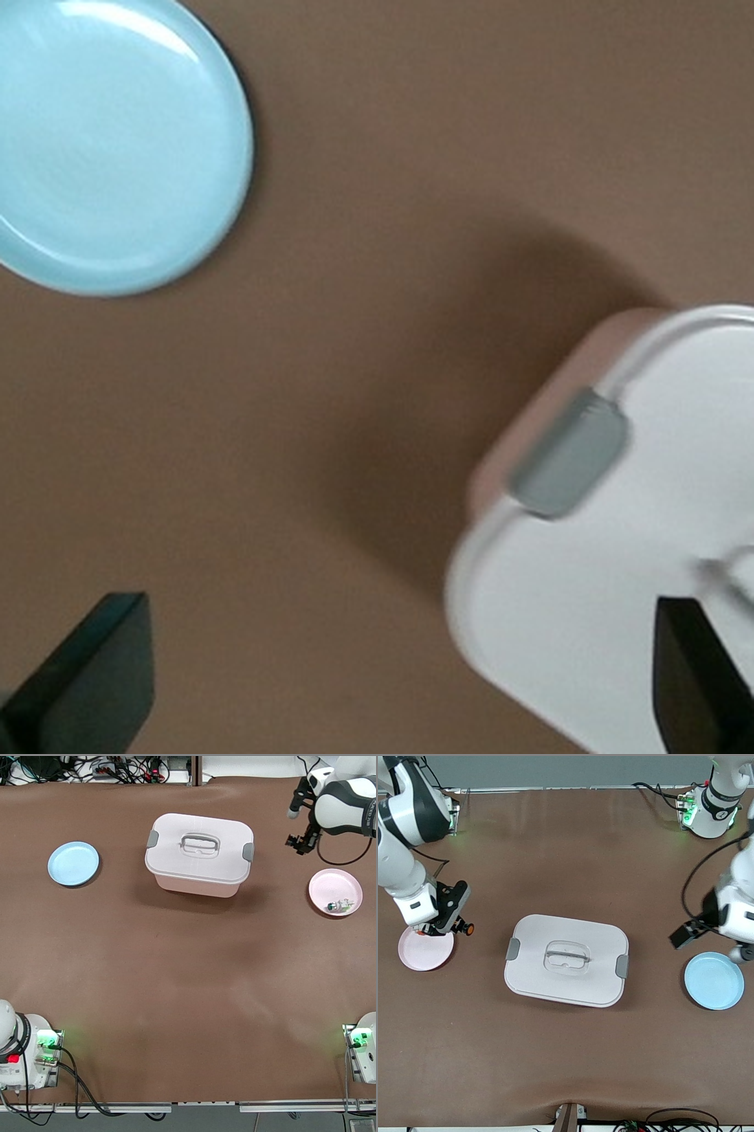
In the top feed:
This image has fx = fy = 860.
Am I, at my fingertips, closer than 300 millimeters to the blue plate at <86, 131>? No.
